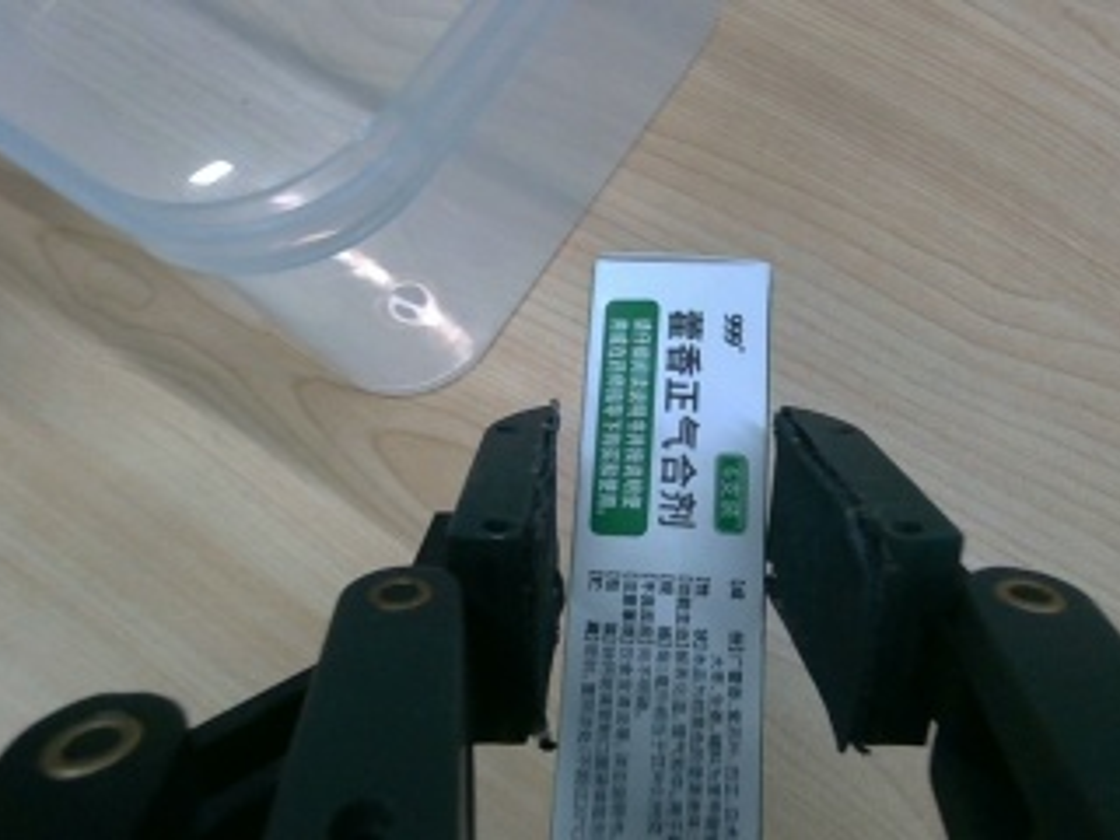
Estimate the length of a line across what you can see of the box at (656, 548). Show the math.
True span ≈ 2.3 cm
Edges: (577, 547), (762, 550)
Span in pixels = √((762 - 577)² + (550 - 547)²) = 185 px
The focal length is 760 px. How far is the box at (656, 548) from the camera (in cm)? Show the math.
Depth = focal length · true span / span in pixels = 760 · 2.3 / 185 = 9.4 cm
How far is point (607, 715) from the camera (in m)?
0.089
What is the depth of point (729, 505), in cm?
9.5
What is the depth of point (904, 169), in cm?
22.6
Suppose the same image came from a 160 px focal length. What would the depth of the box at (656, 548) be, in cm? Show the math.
Depth = focal length · true span / span in pixels = 160 · 2.3 / 185 = 2.0 cm
